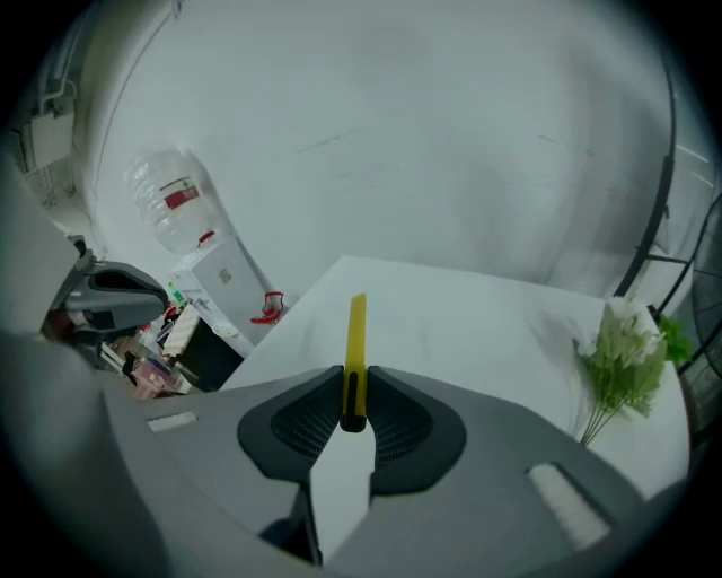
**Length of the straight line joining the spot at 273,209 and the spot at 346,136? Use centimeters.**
About 38.3 cm

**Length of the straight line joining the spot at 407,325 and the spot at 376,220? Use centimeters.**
About 42.9 cm

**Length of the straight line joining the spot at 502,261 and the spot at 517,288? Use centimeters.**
About 41.1 cm

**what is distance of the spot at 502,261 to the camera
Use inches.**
About 22.3 in

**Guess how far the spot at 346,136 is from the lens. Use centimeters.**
About 40.8 cm

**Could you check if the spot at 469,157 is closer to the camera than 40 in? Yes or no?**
Yes

